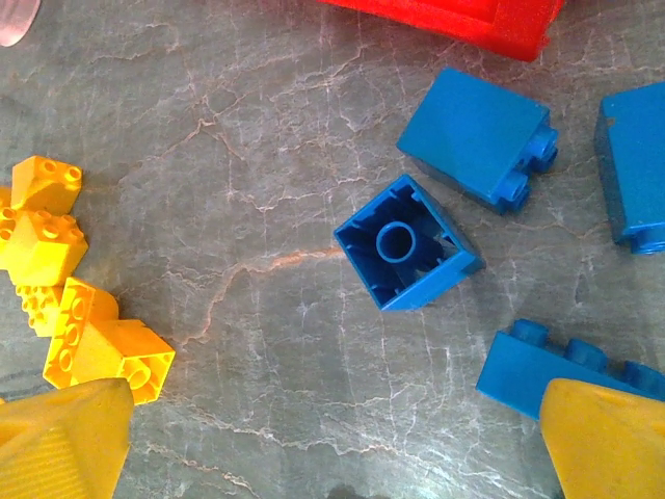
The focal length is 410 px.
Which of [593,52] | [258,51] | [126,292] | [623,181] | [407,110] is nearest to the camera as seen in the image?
[623,181]

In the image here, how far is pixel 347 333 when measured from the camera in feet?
0.583

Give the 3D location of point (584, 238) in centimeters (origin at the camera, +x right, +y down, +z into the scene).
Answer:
(8.5, -0.3, 13.9)

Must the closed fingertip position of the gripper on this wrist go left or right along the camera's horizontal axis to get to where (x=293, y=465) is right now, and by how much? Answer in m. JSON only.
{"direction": "left", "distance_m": 0.020}

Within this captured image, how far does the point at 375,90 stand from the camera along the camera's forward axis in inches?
7.33

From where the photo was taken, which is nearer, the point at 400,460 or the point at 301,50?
the point at 400,460

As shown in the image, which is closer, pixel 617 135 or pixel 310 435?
pixel 617 135

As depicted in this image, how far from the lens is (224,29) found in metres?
0.241

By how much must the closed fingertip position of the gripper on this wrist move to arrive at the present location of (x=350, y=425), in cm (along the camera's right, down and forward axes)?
(0.6, 4.1, 7.8)

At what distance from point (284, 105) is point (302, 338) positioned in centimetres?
11.9

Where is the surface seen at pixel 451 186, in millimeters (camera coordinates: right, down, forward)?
(44, -23, 155)

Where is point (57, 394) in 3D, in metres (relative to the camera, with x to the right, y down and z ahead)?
(-0.056, 0.030, 0.081)

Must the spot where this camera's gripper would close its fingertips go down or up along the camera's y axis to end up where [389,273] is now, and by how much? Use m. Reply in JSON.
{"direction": "up", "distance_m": 0.026}

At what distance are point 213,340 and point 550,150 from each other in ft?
0.584

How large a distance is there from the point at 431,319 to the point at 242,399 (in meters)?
0.104

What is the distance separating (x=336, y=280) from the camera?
184 mm

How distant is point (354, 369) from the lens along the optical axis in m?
0.174

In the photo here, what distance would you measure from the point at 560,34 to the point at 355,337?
0.469 ft

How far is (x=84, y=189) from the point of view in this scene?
11.51 inches

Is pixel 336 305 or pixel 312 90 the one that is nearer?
pixel 336 305

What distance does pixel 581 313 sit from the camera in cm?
13.7

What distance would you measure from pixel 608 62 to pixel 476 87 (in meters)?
0.053

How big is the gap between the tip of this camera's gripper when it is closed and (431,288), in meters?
0.057

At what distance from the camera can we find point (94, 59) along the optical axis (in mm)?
310

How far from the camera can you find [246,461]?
19.4 centimetres

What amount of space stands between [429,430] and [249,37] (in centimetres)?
22.1

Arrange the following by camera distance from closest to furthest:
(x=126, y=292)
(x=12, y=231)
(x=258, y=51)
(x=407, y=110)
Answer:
(x=407, y=110)
(x=258, y=51)
(x=126, y=292)
(x=12, y=231)
